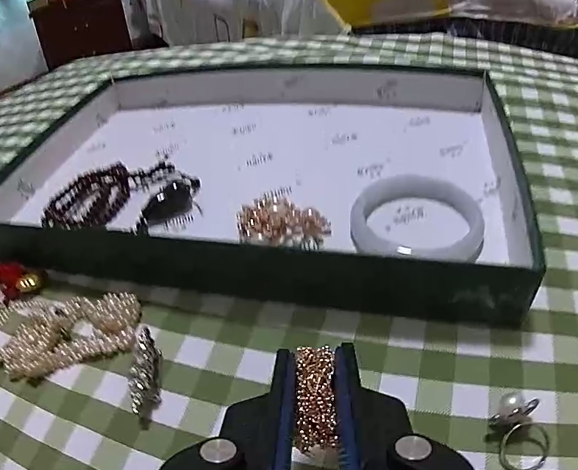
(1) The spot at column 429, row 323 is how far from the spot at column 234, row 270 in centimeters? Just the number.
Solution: 8.8
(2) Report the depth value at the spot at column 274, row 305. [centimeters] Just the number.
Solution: 20.4
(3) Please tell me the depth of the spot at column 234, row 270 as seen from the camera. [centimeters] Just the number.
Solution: 19.5
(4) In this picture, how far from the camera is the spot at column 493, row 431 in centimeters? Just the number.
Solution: 14.3
